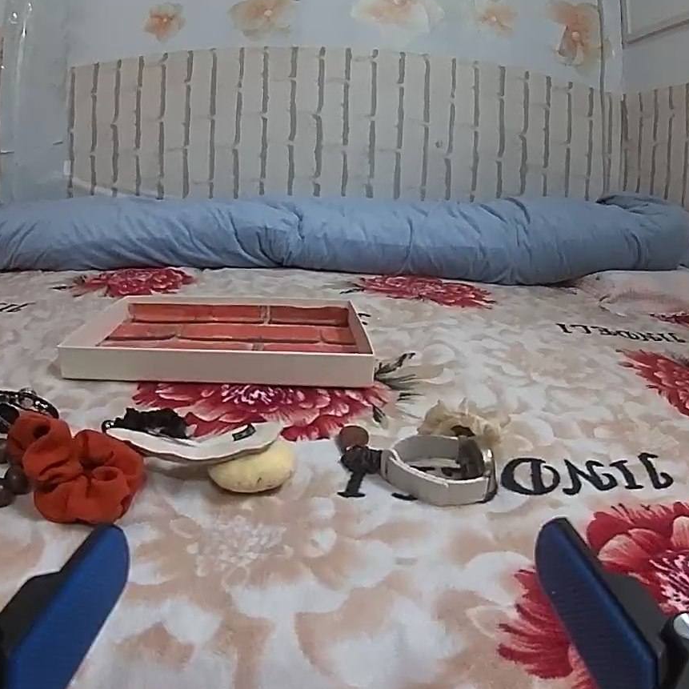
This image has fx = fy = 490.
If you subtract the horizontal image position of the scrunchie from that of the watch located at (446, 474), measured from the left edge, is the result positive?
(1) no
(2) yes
2
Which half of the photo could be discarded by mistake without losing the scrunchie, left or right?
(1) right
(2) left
1
